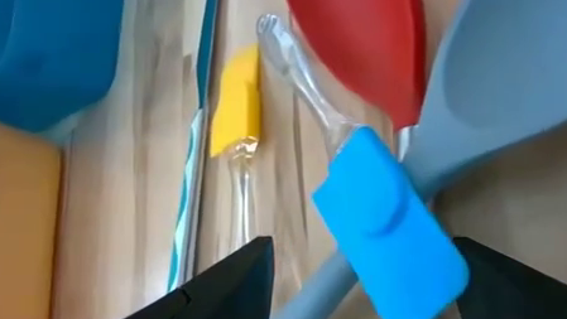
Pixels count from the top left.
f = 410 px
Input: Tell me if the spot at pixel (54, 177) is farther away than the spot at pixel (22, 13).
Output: Yes
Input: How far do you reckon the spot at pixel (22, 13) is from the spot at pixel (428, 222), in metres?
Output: 0.283 meters
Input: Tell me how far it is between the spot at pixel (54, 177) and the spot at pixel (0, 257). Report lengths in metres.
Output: 0.071 meters
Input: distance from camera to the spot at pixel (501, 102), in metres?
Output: 0.098 meters
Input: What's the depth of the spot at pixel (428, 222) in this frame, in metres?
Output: 0.098 meters
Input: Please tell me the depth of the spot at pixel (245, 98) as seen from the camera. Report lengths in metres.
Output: 0.206 meters
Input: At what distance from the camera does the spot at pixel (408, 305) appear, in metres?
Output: 0.098 meters
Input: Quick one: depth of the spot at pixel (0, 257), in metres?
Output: 0.285 meters
